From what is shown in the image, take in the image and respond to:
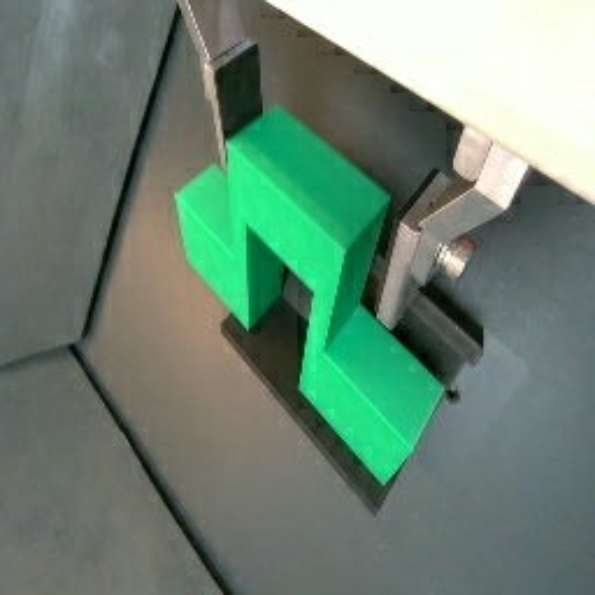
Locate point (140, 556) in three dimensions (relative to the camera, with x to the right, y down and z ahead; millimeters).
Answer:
(-120, 156, 287)

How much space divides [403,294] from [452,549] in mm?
148

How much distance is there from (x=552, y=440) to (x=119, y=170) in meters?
0.33

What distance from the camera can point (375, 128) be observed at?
8.29 inches

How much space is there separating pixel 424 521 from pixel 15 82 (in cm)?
36.0

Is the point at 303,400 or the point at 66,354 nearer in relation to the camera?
the point at 303,400

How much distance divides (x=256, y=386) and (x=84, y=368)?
0.20m

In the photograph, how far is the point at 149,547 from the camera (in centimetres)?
29.0

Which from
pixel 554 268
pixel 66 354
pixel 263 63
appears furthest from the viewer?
pixel 66 354

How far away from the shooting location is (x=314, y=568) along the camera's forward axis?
247 millimetres

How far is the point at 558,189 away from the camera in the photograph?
0.17m

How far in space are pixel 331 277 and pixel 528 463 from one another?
135 millimetres

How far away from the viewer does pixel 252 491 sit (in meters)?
0.27

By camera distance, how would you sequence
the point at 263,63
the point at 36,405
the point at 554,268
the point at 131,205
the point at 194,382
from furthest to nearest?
the point at 36,405 → the point at 131,205 → the point at 194,382 → the point at 263,63 → the point at 554,268

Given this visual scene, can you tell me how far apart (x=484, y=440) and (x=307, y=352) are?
0.339ft

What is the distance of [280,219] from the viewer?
0.474 feet

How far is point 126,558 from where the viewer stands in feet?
0.94

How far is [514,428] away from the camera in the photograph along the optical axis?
0.611 feet

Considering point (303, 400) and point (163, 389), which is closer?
point (303, 400)

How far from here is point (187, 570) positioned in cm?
28.5

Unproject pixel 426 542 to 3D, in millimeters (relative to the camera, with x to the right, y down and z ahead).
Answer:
(79, 108, 211)

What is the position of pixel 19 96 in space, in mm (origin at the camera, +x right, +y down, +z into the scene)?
(-202, -112, 268)

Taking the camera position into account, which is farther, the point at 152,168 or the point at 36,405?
the point at 36,405
